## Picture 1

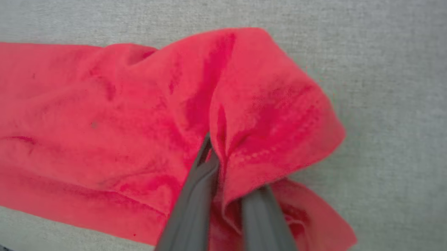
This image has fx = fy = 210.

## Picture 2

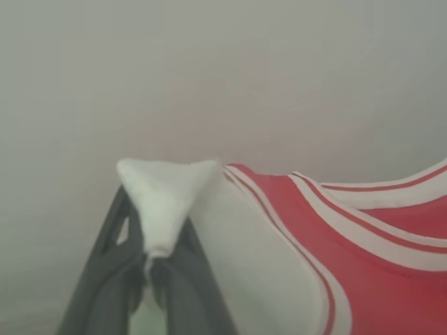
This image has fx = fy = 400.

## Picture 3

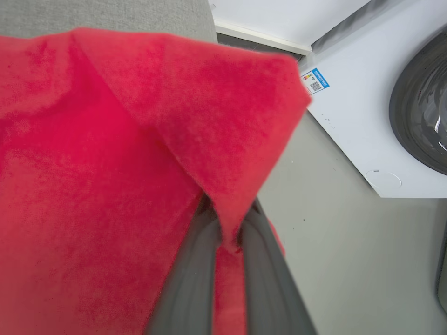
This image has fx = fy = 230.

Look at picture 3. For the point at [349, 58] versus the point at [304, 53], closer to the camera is the point at [349, 58].
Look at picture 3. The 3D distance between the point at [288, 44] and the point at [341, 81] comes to 0.228 meters.
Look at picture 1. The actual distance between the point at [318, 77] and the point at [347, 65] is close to 0.018 meters.
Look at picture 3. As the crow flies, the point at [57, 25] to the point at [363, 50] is 0.546 meters.
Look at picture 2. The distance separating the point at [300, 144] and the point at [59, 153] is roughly 0.291 meters.
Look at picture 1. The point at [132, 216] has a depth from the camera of 0.153 meters.
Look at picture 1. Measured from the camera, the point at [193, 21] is 0.144 meters away.
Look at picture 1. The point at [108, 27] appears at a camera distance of 0.157 meters.
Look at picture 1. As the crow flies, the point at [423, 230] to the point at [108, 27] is 0.249 meters.
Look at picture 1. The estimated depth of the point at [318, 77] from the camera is 0.127 meters.
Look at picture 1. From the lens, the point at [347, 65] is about 0.125 meters away.
